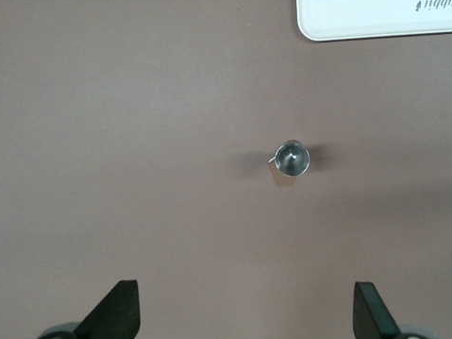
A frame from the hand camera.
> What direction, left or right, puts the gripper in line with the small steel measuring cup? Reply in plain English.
Should be right.
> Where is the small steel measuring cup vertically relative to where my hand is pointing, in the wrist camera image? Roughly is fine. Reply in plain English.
Offset is 4 centimeters up.
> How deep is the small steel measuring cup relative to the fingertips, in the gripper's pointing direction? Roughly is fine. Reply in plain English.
About 37 centimeters, forward only.
